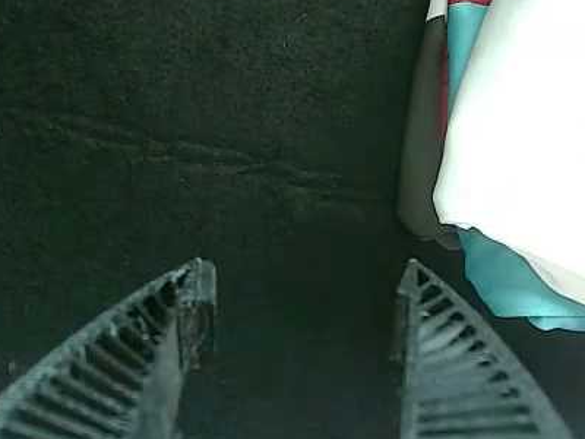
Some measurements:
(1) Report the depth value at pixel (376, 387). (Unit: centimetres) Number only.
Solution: 32.3
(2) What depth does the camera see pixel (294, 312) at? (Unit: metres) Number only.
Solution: 0.318
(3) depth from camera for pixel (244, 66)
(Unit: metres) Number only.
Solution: 0.316
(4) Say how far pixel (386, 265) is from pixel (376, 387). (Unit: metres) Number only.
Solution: 0.058
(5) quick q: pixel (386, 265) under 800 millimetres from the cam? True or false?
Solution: true
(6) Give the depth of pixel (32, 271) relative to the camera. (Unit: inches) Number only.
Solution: 11.8
